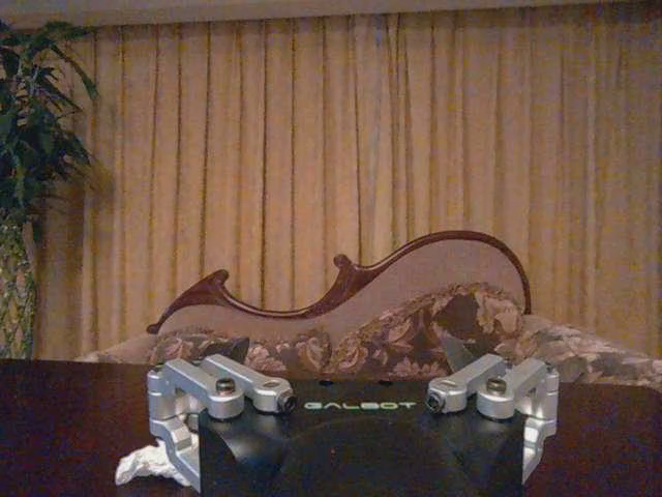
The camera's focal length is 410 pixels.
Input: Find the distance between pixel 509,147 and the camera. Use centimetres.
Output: ~226.8 centimetres
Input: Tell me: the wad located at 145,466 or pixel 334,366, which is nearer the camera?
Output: The wad located at 145,466
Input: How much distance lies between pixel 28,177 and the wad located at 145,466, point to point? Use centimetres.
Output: ~192.9 centimetres
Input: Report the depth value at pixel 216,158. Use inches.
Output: ~94.6 inches
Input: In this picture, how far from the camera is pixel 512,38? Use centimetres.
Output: ~226.9 centimetres
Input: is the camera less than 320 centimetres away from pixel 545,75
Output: Yes
